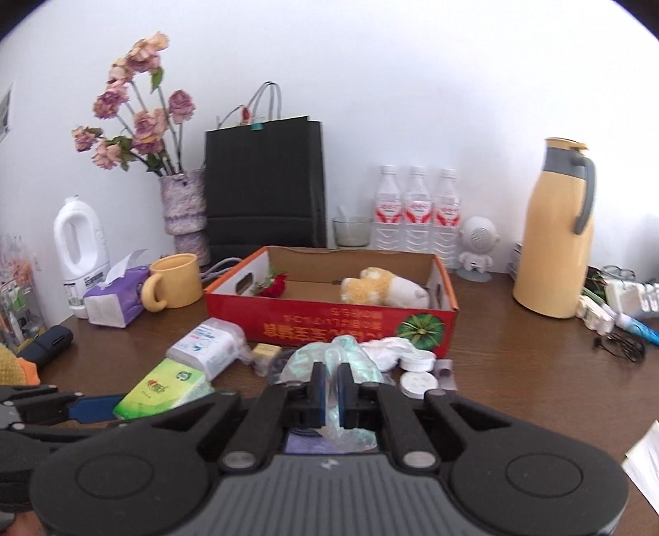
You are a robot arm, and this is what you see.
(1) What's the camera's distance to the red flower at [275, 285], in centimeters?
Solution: ~51.3 centimeters.
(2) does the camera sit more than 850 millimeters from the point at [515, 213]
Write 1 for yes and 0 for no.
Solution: 0
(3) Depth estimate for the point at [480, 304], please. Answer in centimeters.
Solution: ~50.4 centimeters.
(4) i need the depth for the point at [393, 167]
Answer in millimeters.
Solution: ~587 millimeters.
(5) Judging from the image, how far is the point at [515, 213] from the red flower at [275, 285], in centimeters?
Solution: ~55.3 centimeters.
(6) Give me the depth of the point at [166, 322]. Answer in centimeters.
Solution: ~46.8 centimeters.
